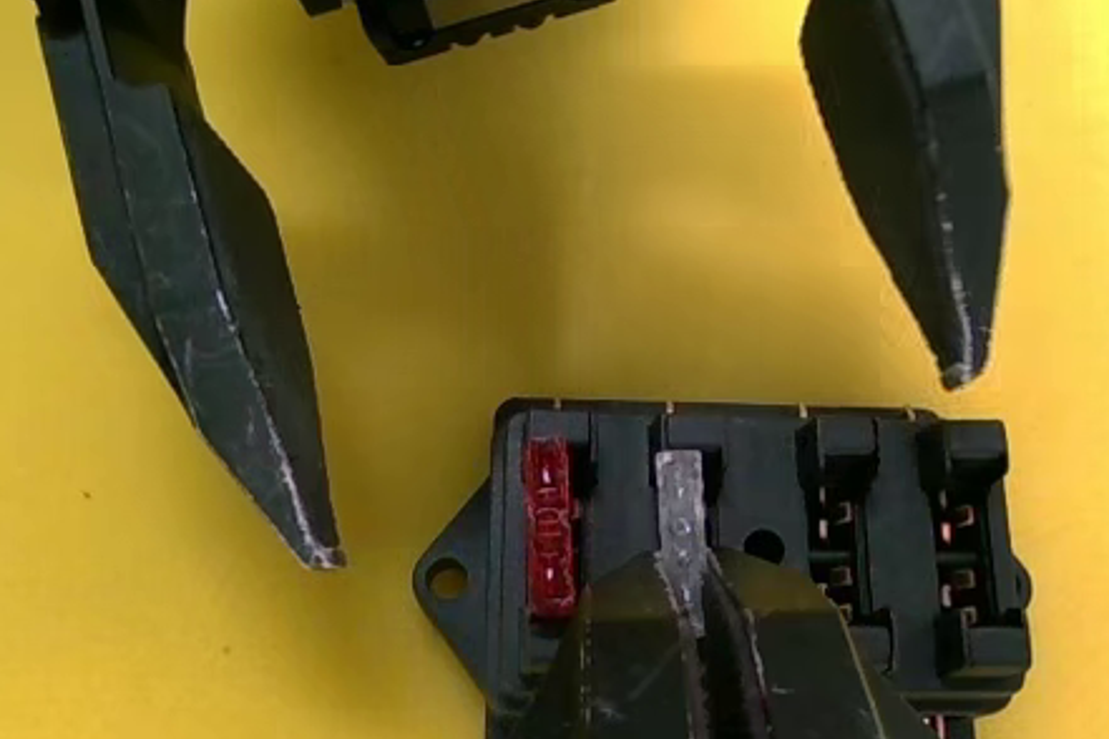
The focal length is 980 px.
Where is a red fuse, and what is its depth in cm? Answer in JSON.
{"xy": [544, 471], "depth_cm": 12.1}
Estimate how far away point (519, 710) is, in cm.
12.3
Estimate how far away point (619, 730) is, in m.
0.067
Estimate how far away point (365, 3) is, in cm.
13.7
